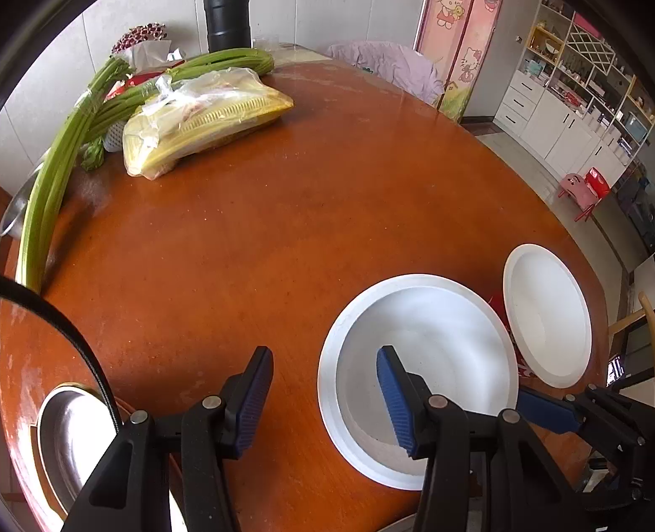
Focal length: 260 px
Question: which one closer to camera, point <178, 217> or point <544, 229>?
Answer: Point <178, 217>.

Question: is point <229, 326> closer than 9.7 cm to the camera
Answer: No.

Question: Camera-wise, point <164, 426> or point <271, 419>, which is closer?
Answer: Point <164, 426>.

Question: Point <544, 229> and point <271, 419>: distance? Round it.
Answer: About 36 cm.

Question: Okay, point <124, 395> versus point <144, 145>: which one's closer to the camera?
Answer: Point <124, 395>.

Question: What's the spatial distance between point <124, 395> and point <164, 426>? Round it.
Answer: About 12 cm.

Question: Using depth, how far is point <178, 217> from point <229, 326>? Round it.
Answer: About 12 cm.

